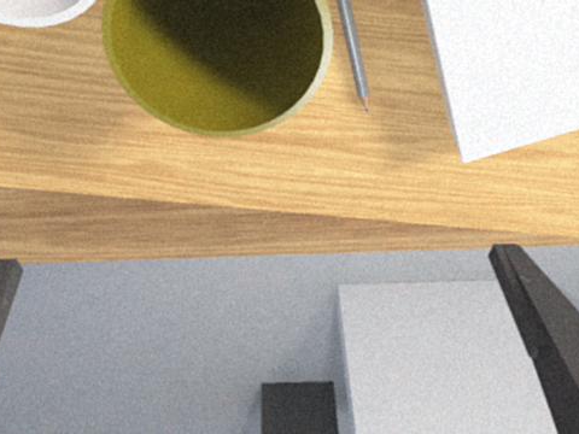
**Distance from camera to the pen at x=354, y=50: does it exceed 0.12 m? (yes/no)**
Yes.

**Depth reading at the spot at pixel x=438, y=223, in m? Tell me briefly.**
In this image, the depth of the spot at pixel x=438, y=223 is roughly 0.418 m.

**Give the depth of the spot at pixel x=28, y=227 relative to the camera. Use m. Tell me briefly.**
The estimated depth of the spot at pixel x=28, y=227 from the camera is 0.402 m.

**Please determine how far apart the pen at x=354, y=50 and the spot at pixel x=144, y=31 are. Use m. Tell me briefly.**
As the crow flies, the pen at x=354, y=50 to the spot at pixel x=144, y=31 is 0.123 m.

